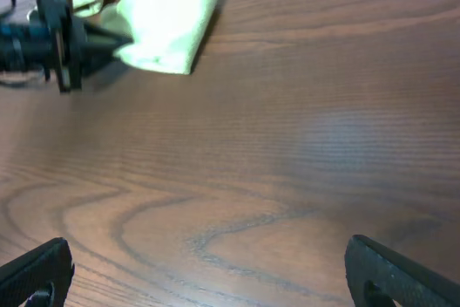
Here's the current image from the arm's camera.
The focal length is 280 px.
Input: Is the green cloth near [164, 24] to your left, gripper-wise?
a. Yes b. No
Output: a.
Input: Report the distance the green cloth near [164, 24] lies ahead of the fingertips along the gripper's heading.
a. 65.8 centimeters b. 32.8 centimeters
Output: b.
